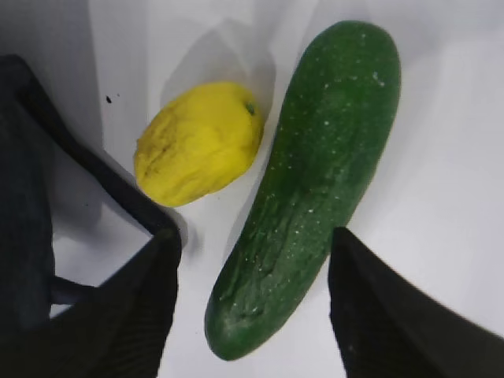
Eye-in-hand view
<question>What lateral and vertical jog brings the TCP onto the line toward the cucumber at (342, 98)? (in meters)</question>
<answer>0.040 m right and 0.035 m up</answer>
<question>Under 0.05 m from my fingertips to the lemon?</question>
<answer>No</answer>
<question>How much more forward travel do the fingers need to be level with the cucumber? (in meters)</question>
<answer>0.061 m</answer>
